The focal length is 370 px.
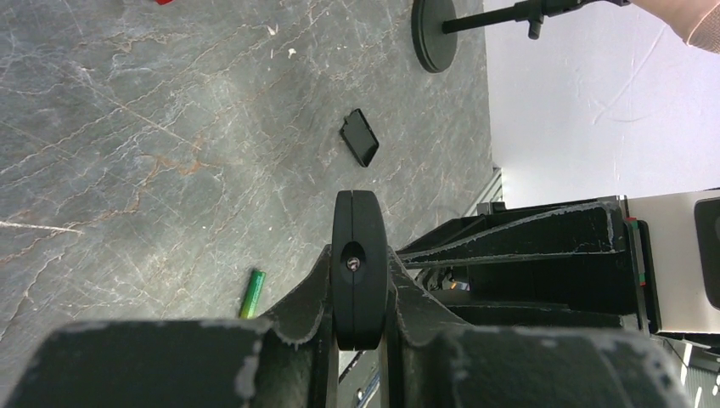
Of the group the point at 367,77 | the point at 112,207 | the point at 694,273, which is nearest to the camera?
the point at 694,273

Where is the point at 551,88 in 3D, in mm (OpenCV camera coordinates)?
(359, -223, 701)

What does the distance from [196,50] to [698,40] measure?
1.413ft

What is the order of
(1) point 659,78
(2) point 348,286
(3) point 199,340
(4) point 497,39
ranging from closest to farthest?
1. (3) point 199,340
2. (2) point 348,286
3. (1) point 659,78
4. (4) point 497,39

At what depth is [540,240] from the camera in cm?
16.8

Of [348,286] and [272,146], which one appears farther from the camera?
[272,146]

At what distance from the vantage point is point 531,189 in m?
0.826

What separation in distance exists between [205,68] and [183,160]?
67mm

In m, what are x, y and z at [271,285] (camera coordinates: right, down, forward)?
(-0.086, 0.073, 0.332)

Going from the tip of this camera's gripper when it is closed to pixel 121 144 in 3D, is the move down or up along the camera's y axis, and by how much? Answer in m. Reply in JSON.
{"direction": "up", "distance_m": 0.056}

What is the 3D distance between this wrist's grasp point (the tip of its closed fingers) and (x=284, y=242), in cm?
20.4

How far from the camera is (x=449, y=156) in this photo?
616 mm

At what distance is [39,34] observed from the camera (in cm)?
18.6

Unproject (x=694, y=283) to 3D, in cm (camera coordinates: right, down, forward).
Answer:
(13.5, 3.3, 14.9)

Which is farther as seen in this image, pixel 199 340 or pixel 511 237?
pixel 511 237

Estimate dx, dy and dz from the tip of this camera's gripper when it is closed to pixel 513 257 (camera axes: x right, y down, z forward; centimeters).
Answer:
(7.1, 0.6, 2.1)

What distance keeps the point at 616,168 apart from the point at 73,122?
830mm

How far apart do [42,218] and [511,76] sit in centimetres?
75.4

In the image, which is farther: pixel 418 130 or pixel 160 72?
pixel 418 130

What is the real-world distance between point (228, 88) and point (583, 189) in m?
0.747

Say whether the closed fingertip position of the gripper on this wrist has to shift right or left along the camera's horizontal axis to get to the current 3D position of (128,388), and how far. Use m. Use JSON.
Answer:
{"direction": "left", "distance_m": 0.018}

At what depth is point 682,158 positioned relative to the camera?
0.645 metres

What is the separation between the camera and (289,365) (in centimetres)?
4.8

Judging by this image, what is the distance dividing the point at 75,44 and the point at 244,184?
13.6 centimetres

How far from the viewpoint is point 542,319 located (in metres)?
0.163

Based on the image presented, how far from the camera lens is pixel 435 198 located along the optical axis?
588 millimetres

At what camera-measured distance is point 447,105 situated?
589mm
